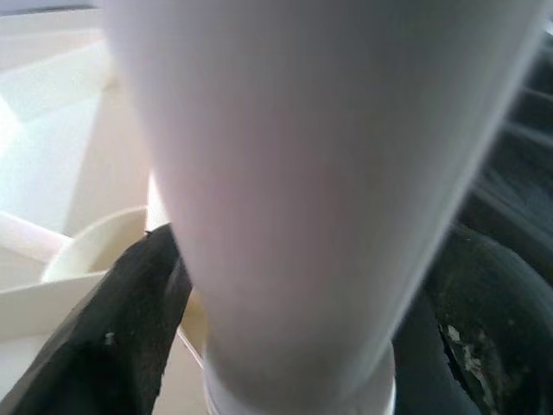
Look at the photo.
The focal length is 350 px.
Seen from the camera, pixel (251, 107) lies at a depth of 1.9 inches.
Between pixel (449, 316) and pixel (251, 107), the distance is 2.4 inches.
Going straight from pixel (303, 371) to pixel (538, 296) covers 1.7 inches.
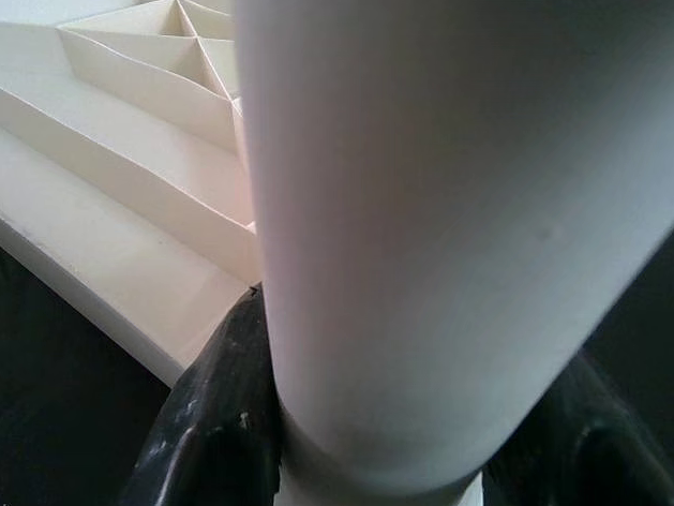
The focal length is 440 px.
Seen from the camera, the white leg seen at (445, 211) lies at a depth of 2.0 inches.
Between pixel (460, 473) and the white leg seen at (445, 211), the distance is 1.5 inches.
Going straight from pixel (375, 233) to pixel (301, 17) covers 1.0 inches.
